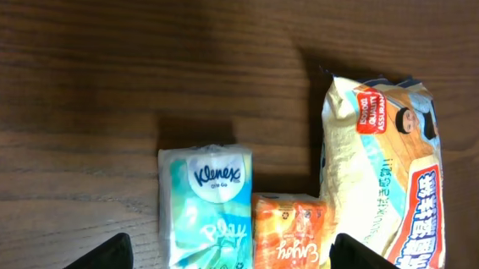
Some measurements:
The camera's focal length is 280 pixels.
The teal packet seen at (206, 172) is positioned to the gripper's left.
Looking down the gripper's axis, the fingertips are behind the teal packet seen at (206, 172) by 2.2 in.
